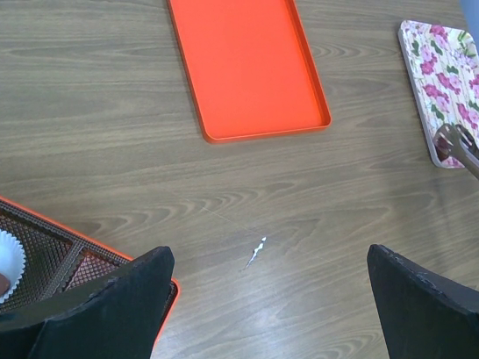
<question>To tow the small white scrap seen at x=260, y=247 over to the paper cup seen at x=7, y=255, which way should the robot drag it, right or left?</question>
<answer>left</answer>
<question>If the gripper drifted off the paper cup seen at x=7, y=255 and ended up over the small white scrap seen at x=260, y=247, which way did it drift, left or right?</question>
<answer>right</answer>
